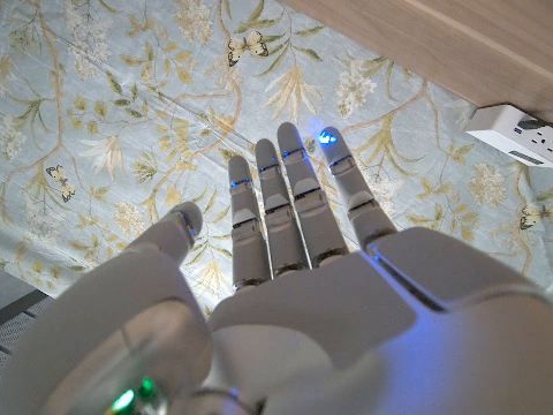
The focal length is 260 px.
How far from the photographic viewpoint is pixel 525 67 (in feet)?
1.20

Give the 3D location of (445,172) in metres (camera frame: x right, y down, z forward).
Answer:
(0.345, -0.066, 0.551)

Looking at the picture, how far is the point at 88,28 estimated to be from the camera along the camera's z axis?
0.53 metres

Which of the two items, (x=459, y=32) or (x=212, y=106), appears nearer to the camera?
(x=459, y=32)

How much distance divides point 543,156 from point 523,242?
0.607 feet

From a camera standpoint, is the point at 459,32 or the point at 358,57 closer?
the point at 459,32

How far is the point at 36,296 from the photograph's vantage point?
4.647 feet

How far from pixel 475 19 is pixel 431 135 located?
0.23m

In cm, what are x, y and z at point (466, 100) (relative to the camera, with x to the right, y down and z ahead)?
(36.8, -19.0, 52.7)

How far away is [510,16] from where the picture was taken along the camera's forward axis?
0.30 meters

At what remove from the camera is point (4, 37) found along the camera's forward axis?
549 mm

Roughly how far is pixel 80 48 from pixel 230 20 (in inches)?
13.29

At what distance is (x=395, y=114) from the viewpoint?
534 millimetres

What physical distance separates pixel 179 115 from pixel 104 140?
19.1cm

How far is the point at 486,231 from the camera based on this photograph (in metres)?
0.57

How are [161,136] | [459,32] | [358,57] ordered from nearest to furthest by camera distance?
[459,32] → [358,57] → [161,136]

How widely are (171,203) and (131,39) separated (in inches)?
12.86

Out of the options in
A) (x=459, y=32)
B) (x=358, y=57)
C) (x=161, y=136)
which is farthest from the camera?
(x=161, y=136)

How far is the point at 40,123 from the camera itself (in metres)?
0.58

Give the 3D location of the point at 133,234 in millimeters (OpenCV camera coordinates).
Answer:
(-355, 62, 613)

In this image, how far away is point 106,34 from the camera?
21.02 inches

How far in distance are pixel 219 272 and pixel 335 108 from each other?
0.43 m
